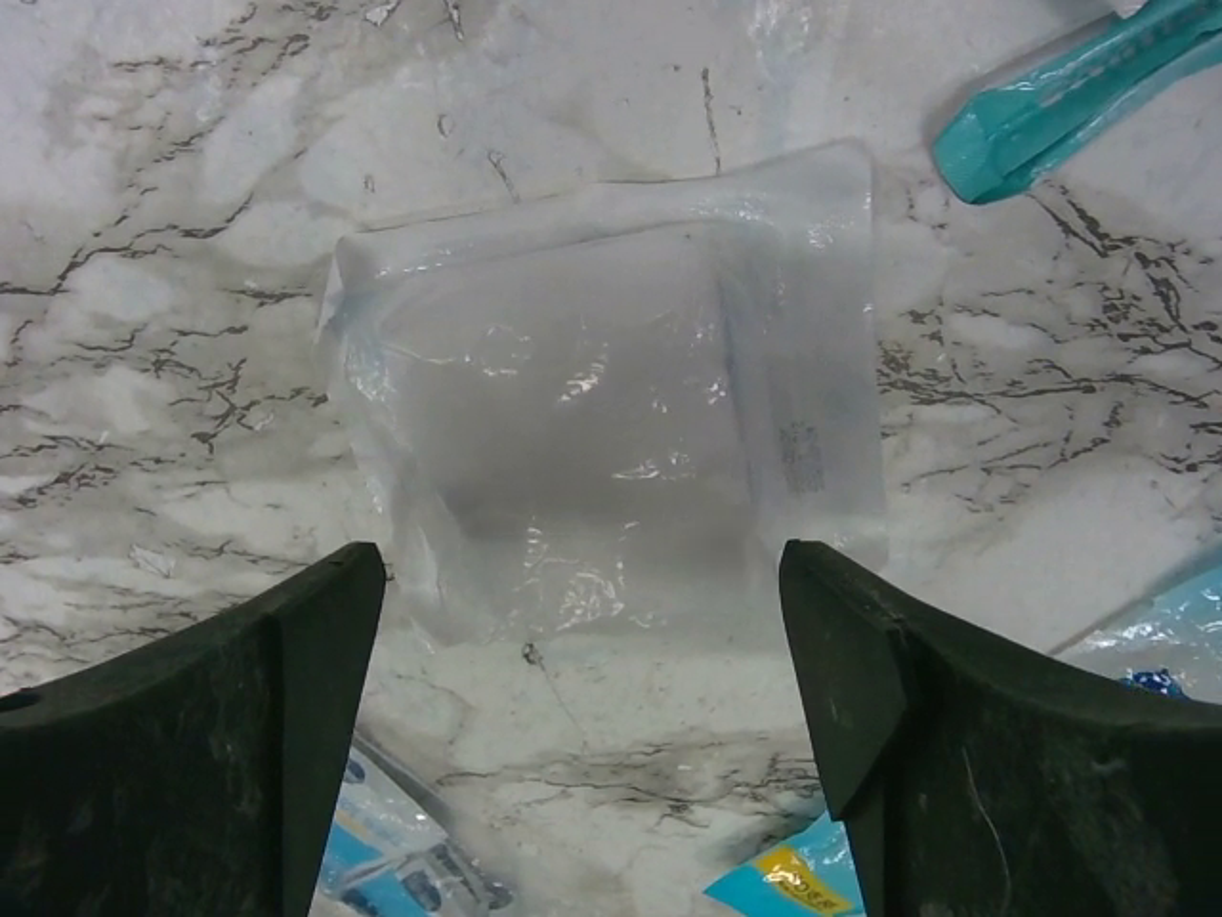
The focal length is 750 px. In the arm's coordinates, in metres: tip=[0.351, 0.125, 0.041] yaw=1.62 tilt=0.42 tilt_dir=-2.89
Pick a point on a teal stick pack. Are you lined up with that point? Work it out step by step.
Teal stick pack: at (1020, 128)
Going straight down, the gripper lands at: (591, 495)
Offset right in the image ≈ 0.074 m
Offset up in the image ≈ 0.076 m
Image right, in the arm's axes = (cos(yaw), sin(yaw)) = (cos(1.62), sin(1.62)) = (-0.049, 0.999)
Image up, in the arm's axes = (-sin(yaw), cos(yaw)) = (-0.999, -0.049)
Move = offset right · image right + offset up · image up = 0.074 · (-0.049, 0.999) + 0.076 · (-0.999, -0.049) = (-0.080, 0.070) m
Goal = tip + move = (0.351, 0.125) + (-0.080, 0.070) = (0.271, 0.195) m
Length of the move = √((-0.080)² + 0.070²) = 0.106 m
Lined up (within 0.02 m)? 0.106 ≥ 0.02, so no
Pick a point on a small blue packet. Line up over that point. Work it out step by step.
Small blue packet: at (804, 877)
Going straight down, the gripper lands at: (591, 495)
Offset right in the image ≈ 0.060 m
Offset up in the image ≈ -0.120 m
Image right, in the arm's axes = (cos(yaw), sin(yaw)) = (cos(1.62), sin(1.62)) = (-0.049, 0.999)
Image up, in the arm's axes = (-sin(yaw), cos(yaw)) = (-0.999, -0.049)
Move = offset right · image right + offset up · image up = 0.060 · (-0.049, 0.999) + (-0.120) · (-0.999, -0.049) = (0.117, 0.066) m
Goal = tip + move = (0.351, 0.125) + (0.117, 0.066) = (0.468, 0.191) m
Length of the move = √(0.117² + 0.066²) = 0.134 m
Already lined up (within 0.02 m)? 0.134 ≥ 0.02, so no
